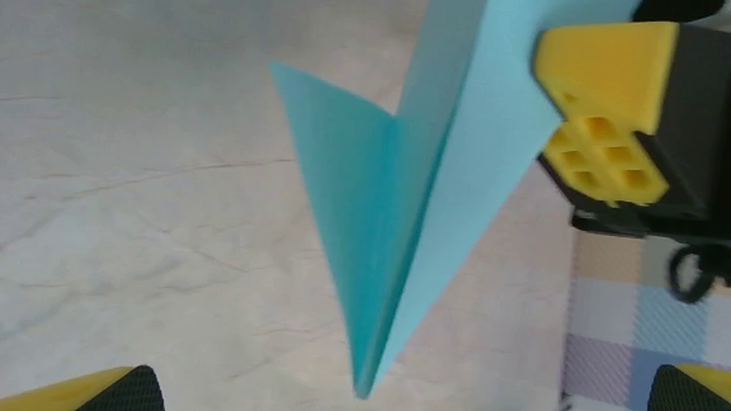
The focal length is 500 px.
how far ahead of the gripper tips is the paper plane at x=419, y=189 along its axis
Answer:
2.1 in in the pointing direction.
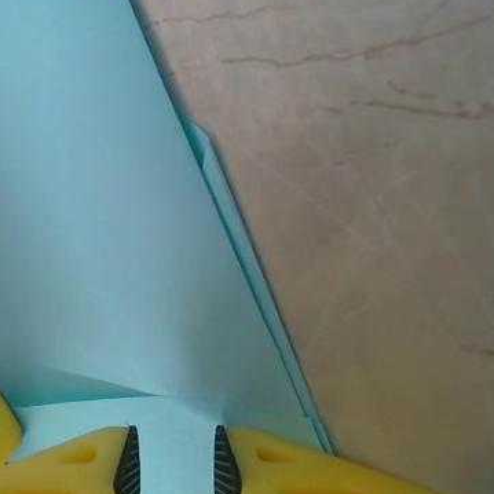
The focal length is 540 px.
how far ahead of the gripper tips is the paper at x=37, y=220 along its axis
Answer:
1.3 in in the pointing direction.
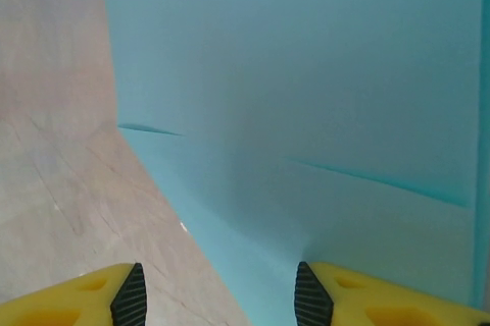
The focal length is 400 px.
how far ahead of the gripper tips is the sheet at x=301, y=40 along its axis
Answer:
0.5 in in the pointing direction.
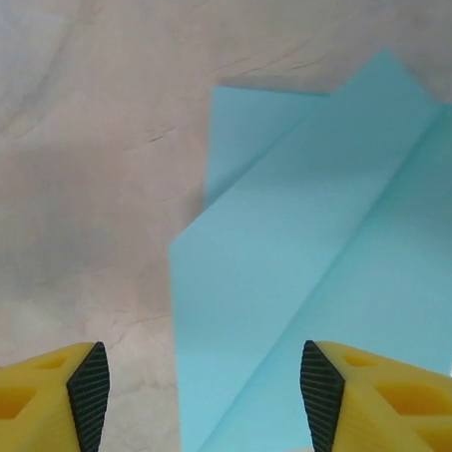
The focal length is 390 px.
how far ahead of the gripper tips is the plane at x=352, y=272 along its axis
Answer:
1.7 in in the pointing direction.
